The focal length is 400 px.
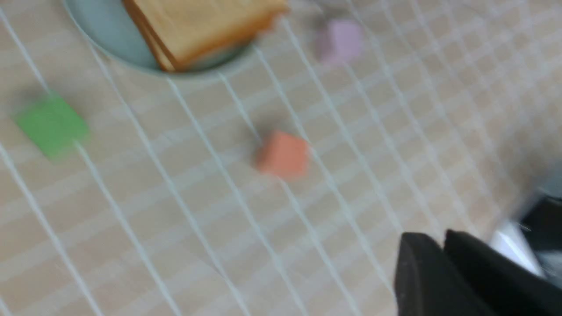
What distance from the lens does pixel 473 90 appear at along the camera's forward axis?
1.780 feet

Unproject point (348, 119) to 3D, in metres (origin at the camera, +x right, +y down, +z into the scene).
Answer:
(0.073, -0.049, 0.446)

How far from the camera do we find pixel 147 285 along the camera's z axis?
12.83 inches

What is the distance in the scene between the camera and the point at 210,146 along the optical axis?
0.372 m

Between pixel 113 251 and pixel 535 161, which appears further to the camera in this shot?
pixel 535 161

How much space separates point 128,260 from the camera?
32.4cm

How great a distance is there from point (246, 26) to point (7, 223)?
250mm

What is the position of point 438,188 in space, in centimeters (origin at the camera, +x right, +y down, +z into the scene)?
(18.8, 3.1, 48.3)

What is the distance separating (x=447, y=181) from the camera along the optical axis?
0.491 m

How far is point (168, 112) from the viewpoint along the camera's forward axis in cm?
36.2

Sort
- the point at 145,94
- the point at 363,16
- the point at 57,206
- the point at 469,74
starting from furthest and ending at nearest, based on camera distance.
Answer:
1. the point at 469,74
2. the point at 363,16
3. the point at 145,94
4. the point at 57,206

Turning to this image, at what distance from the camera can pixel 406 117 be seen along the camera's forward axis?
19.02 inches

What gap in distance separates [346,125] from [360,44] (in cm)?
8.8

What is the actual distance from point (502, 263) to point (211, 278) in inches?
11.44

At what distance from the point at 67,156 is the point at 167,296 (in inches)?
5.54

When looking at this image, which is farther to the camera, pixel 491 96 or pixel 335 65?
pixel 491 96

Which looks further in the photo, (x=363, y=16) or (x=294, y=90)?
(x=363, y=16)

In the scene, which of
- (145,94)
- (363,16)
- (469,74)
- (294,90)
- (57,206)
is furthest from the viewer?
(469,74)

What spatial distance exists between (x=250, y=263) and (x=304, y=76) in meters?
0.206

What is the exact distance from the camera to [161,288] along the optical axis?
1.082 feet

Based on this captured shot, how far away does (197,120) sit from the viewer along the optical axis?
372 millimetres

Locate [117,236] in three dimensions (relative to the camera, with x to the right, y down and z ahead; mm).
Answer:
(-135, 60, 324)

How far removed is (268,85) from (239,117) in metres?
0.050
